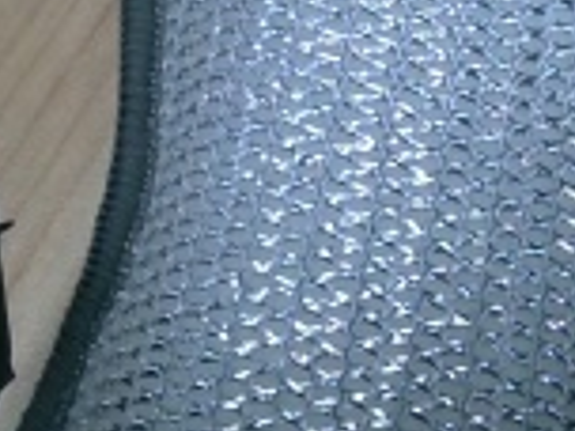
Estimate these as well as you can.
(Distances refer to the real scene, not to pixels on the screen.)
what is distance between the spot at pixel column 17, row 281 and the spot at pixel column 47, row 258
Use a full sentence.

Measured in 3D, the distance from the spot at pixel column 17, row 281 to the spot at pixel column 47, row 258 is 6mm.

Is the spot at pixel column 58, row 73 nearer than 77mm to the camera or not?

no

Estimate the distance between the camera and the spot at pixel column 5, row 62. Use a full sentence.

The distance from the camera to the spot at pixel column 5, row 62 is 128mm.

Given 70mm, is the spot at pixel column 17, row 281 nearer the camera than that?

no

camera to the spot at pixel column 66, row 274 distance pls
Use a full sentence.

The spot at pixel column 66, row 274 sits 122mm from the camera.

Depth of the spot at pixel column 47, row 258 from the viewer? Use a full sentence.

Seen from the camera, the spot at pixel column 47, row 258 lies at a depth of 123mm.

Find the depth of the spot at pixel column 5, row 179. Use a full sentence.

The camera sees the spot at pixel column 5, row 179 at a depth of 125mm.

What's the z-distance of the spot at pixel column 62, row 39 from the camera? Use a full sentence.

The camera is separated from the spot at pixel column 62, row 39 by 128mm.

